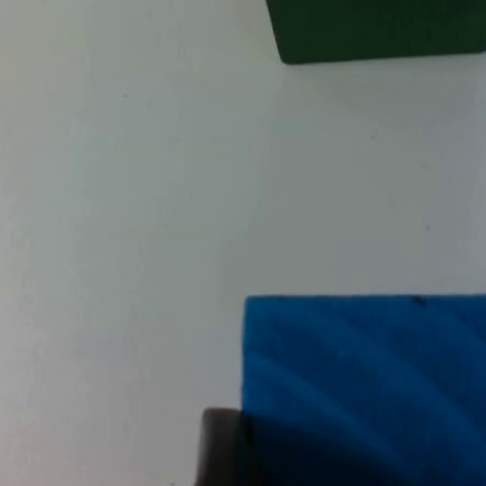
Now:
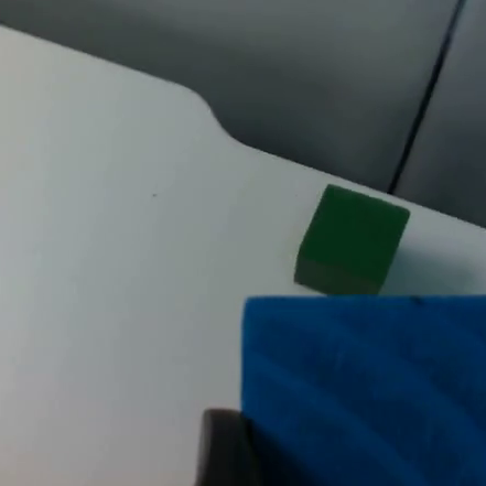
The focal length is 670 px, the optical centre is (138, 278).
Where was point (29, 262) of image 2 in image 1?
out of view
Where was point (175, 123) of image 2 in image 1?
out of view
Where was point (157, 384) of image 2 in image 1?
[76, 409]
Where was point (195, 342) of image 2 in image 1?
[122, 290]
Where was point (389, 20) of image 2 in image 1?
out of view
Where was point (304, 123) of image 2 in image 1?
out of view
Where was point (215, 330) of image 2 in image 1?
[153, 247]
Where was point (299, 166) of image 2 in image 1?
out of view
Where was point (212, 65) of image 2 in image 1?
out of view
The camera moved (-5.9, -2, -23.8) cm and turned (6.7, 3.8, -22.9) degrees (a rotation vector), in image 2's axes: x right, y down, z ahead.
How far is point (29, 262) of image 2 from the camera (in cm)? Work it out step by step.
Same point in image 1: out of view, so can't triangulate
Estimated depth ≈ 46.7 cm
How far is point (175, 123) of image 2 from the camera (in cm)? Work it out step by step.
Same point in image 1: out of view, so can't triangulate
Estimated depth ≈ 49.5 cm
